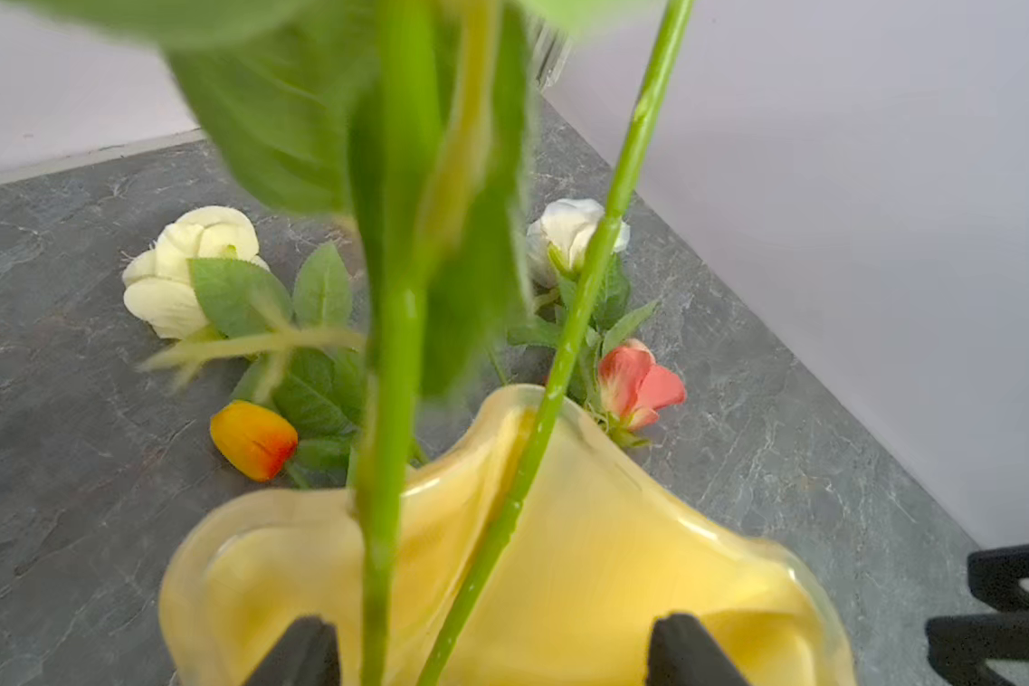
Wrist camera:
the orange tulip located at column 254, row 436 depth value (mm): 317
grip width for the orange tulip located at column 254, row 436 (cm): 4.2
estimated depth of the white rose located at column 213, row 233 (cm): 35.7
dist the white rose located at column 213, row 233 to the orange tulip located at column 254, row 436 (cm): 11.8
